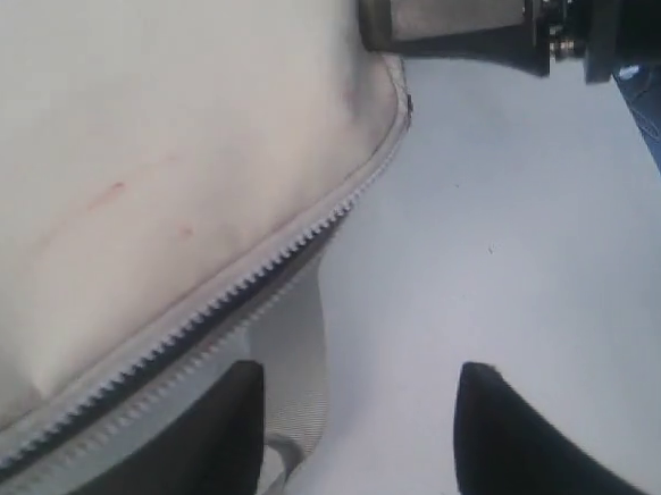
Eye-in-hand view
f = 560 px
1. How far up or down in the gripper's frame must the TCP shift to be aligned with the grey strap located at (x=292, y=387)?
down by 4.1 inches
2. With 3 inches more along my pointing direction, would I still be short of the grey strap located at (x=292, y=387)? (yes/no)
yes
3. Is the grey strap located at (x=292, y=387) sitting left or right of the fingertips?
left
